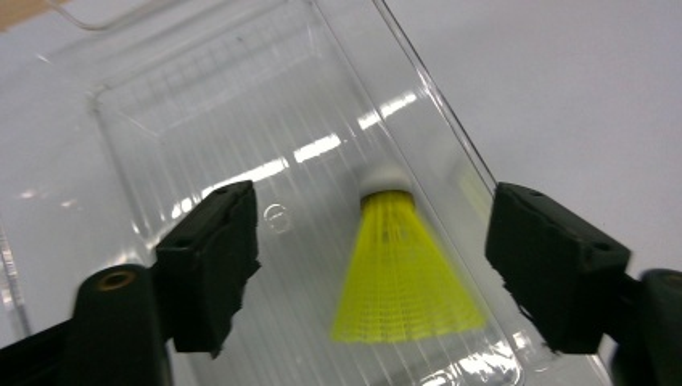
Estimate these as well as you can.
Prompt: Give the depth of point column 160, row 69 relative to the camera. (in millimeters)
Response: It's about 212 millimeters away.

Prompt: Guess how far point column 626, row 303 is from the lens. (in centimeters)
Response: It's about 6.6 centimeters away.

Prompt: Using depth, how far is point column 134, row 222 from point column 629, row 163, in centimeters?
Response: My estimate is 27.2 centimeters.

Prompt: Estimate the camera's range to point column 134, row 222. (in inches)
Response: Looks like 7.8 inches.

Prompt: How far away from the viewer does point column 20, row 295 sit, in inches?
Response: Roughly 7.8 inches.

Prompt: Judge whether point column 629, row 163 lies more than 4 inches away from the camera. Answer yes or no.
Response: yes

